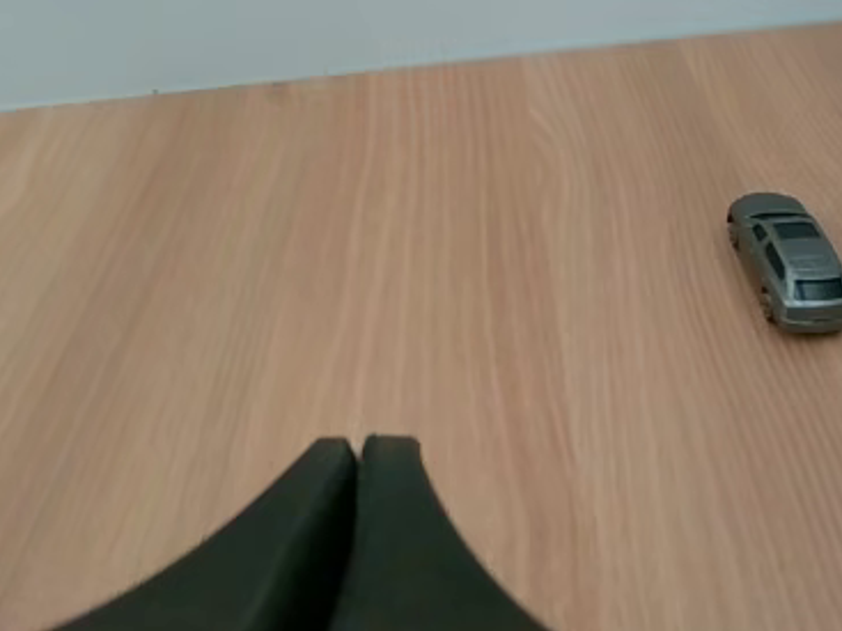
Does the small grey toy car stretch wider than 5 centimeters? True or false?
False
